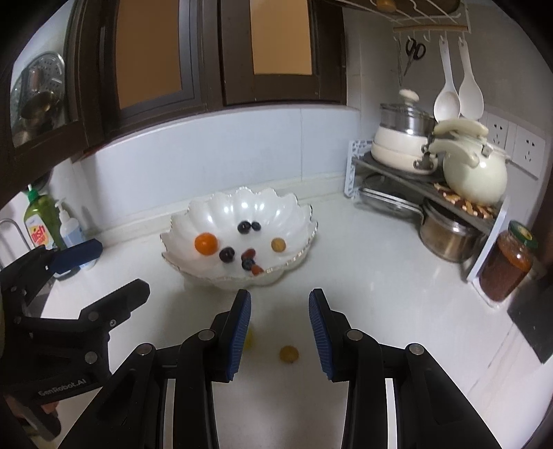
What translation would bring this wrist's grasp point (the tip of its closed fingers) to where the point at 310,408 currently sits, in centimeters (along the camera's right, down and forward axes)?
(3.3, 15.4, 4.9)

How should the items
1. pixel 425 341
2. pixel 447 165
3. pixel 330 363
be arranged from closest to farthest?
1. pixel 330 363
2. pixel 425 341
3. pixel 447 165

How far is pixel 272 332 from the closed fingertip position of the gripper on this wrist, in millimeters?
164

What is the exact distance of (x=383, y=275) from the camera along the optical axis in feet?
1.099

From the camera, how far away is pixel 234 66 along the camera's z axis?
0.378 meters

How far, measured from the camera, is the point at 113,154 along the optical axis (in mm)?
340

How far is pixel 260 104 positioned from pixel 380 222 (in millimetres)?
413

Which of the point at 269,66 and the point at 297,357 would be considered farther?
the point at 269,66

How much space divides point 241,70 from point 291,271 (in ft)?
1.548

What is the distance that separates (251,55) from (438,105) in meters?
0.443

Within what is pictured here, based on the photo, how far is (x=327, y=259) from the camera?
14.79 inches

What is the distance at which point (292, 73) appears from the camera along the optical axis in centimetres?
44.5

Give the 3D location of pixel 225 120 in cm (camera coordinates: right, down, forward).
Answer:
(-11.7, -25.3, 40.3)

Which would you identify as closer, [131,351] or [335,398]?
[335,398]

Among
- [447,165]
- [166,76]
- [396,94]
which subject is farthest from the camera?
[396,94]

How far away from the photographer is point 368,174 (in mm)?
543

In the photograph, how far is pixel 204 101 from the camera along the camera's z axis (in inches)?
18.06

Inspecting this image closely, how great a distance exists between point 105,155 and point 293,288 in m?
0.490

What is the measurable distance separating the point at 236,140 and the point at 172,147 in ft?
0.477

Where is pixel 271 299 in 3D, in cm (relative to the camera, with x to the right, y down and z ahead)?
(-1.2, 9.4, 31.1)

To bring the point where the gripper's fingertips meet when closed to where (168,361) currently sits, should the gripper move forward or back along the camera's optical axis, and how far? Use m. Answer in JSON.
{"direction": "back", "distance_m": 0.066}

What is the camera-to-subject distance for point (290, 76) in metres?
0.436

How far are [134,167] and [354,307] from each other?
0.517 meters

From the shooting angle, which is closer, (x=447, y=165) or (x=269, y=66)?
(x=447, y=165)

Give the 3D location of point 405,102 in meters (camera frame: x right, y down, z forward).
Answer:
(0.278, -0.300, 0.340)

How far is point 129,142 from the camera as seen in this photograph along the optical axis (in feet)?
1.131

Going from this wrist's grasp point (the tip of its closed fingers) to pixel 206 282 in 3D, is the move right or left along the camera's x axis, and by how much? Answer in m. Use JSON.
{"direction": "left", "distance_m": 0.100}
